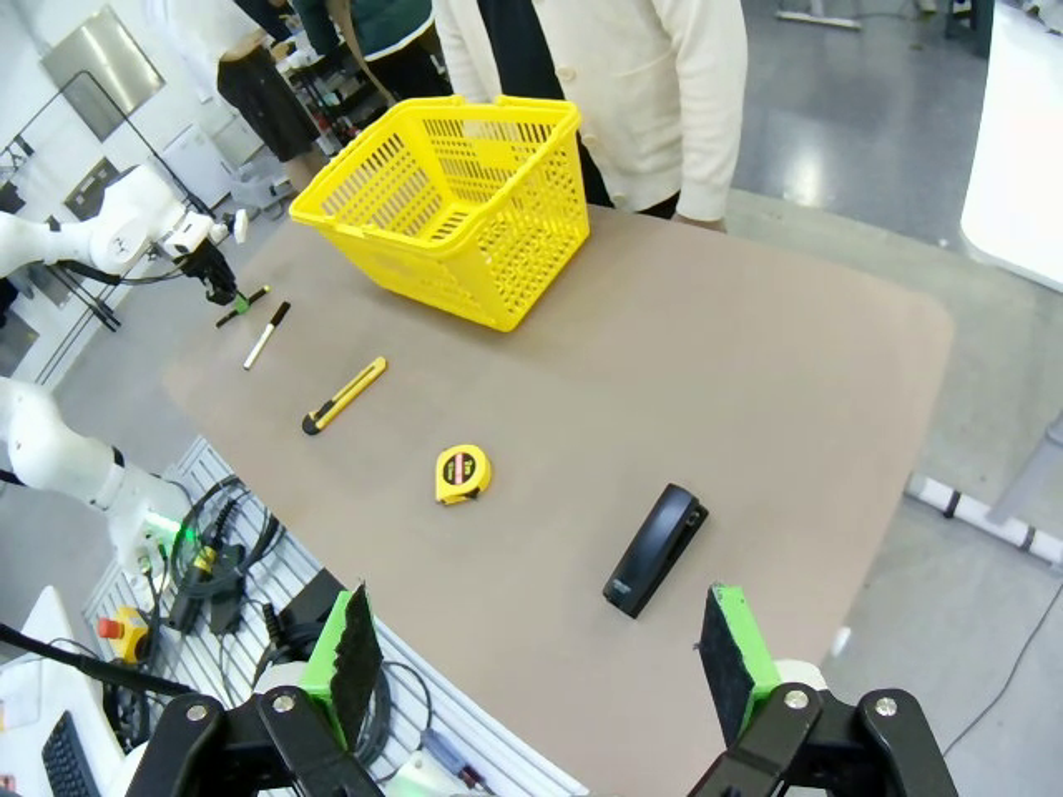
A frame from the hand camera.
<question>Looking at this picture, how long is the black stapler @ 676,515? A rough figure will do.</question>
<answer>In real life, the black stapler @ 676,515 is about 4 in long.</answer>
